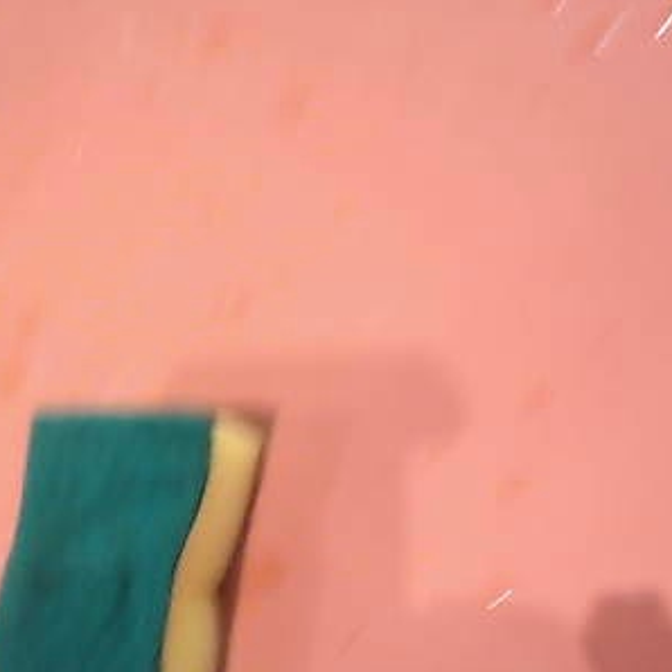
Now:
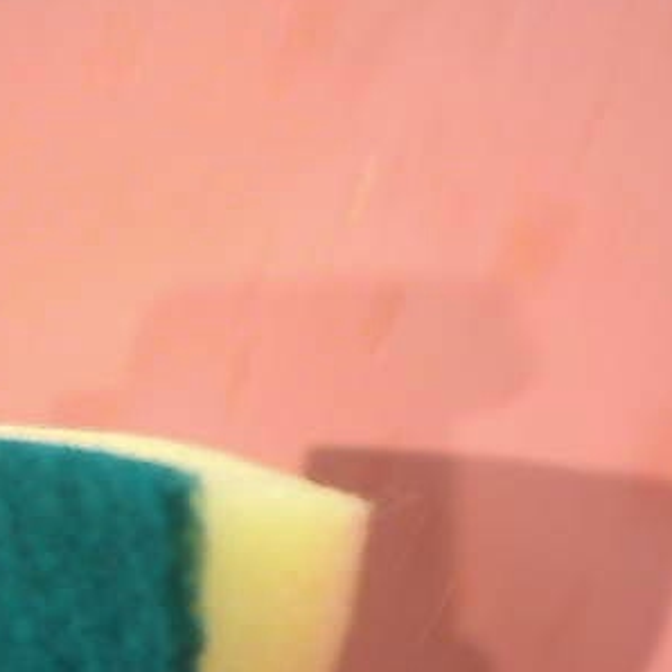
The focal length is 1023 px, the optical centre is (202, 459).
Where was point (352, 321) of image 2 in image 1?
[145, 74]
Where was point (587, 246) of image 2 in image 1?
out of view
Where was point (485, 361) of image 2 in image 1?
[214, 67]
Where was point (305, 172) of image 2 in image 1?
[104, 6]
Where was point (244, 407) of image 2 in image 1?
[97, 143]
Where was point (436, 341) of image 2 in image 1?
[188, 67]
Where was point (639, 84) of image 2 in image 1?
out of view
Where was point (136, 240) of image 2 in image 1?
[17, 80]
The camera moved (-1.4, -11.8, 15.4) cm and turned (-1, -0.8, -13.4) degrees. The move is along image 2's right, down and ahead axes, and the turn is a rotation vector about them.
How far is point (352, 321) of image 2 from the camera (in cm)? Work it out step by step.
Match in image 1: (145, 74)
Lens distortion: small
Without the rotation = (145, 74) rotated by (1, 0.8, 13.4) degrees = (252, 53)
Shift in y = 53 - 321 = -268 px
Pixels from centre = 53 - 459 = -406 px
Depth = (focal length * move down - pixels from centre * move ahead) / shift = (1023 * (-11.8) - (-406) * 15.4) / (-268) = (-12071.4 - (-6252.4)) / (-268) = -5819 / (-268) = 21.7 cm
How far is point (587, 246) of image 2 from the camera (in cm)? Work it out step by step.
Match in image 1: out of view, so can't triangulate
Depth by eye ~ 19.8 cm
